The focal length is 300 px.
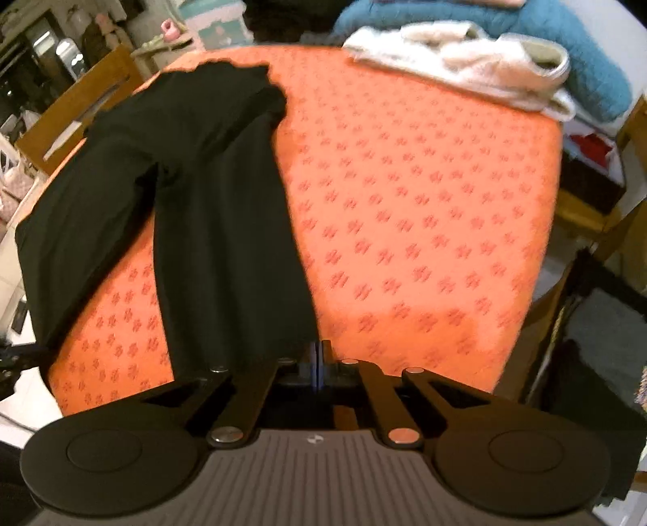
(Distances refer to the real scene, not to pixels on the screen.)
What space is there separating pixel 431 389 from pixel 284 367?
0.159 feet

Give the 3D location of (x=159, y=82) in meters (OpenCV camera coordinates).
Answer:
(-0.298, -0.368, 0.437)

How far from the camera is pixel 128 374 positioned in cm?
19.4

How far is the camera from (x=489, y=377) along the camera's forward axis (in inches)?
5.80

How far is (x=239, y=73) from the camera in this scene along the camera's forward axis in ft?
1.243

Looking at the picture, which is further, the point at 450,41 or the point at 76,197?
the point at 76,197

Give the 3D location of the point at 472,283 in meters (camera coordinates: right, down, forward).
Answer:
(0.101, 0.005, 0.176)

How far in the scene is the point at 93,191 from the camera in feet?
1.033

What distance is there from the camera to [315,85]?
325 millimetres

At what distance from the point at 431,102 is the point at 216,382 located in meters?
0.326

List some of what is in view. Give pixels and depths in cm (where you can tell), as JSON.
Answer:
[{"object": "teal blanket", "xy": [566, 24]}, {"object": "white folded cloth", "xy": [477, 60], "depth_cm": 22.4}]

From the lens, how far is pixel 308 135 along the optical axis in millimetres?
275

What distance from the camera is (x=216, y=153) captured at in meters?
0.273

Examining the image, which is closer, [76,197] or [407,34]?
[407,34]

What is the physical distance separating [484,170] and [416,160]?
60 millimetres

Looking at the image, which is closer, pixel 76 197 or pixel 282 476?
pixel 282 476

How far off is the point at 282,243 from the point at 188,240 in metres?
0.080

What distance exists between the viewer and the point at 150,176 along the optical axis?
27.1 cm
